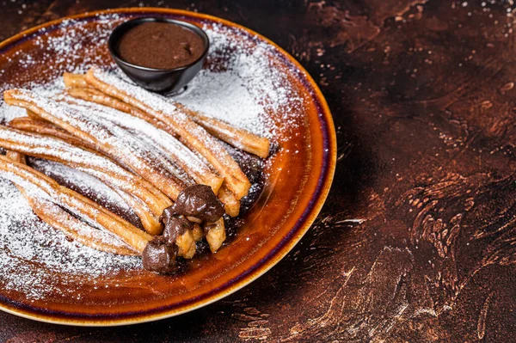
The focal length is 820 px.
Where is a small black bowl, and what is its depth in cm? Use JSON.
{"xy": [153, 74], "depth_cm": 55.2}
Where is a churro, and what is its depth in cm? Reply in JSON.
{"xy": [100, 137], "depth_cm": 51.0}
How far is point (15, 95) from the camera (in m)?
0.534
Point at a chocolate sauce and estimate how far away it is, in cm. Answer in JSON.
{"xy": [160, 45], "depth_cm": 57.2}
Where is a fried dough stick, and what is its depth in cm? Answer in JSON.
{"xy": [200, 119], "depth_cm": 54.0}
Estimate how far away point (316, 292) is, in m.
0.475
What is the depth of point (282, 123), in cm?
55.3
